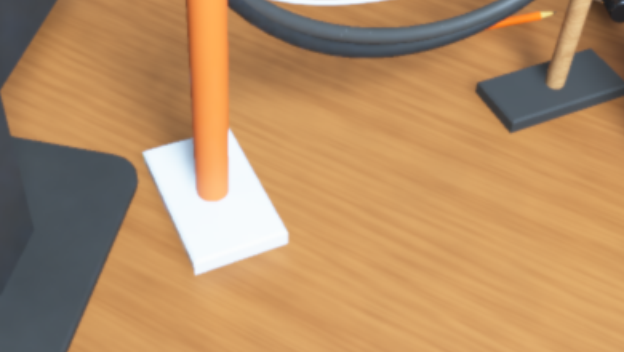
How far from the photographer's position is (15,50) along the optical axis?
2.045 ft

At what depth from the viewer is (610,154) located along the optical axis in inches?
29.21

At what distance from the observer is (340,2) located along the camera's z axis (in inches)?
23.44

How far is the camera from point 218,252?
0.640m

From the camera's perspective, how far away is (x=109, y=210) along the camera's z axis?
66.5 centimetres

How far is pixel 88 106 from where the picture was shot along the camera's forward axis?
74.7 centimetres

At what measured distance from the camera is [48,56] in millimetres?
784

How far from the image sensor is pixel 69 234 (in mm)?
649

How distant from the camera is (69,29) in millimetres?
809
